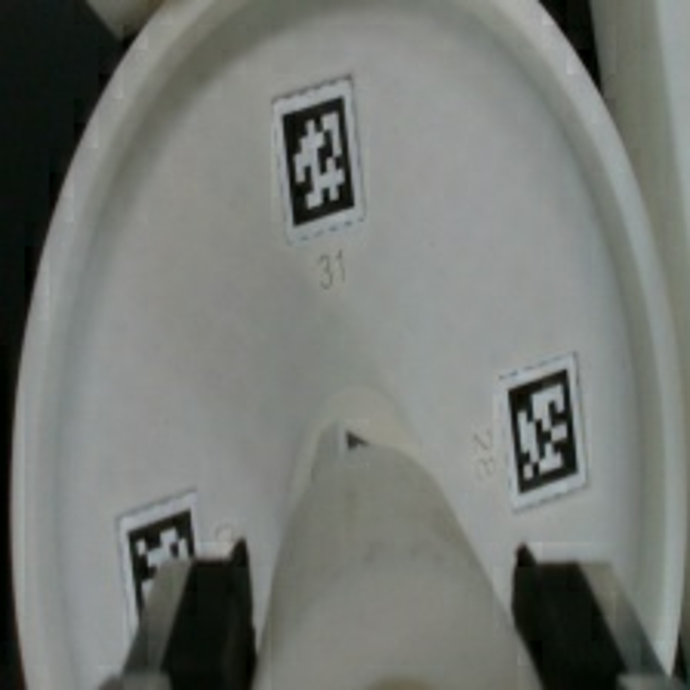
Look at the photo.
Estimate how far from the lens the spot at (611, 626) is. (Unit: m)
Depth: 0.073 m.
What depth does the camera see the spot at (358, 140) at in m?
I'd say 0.155 m.
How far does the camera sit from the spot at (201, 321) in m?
0.154 m from the camera.
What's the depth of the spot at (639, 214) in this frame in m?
I'd estimate 0.147 m.
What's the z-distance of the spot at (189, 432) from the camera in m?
Close to 0.155 m.
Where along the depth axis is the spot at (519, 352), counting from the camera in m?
I'd estimate 0.159 m.
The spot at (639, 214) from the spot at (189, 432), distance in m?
I get 0.143 m.
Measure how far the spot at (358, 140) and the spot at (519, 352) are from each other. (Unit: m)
Roughly 0.065 m in a straight line.
